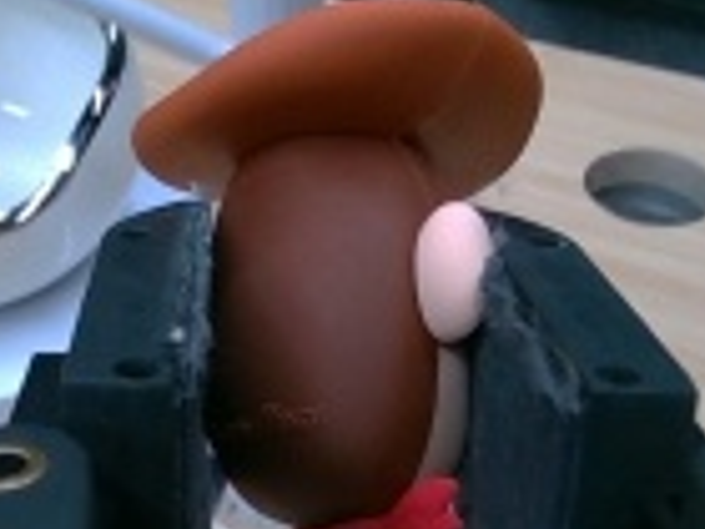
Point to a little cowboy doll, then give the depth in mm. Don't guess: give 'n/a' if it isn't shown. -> 344,340, 95 millimeters
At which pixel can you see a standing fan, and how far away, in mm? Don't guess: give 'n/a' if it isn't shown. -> n/a
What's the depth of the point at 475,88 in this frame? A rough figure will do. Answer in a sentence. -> It's about 105 millimeters away.
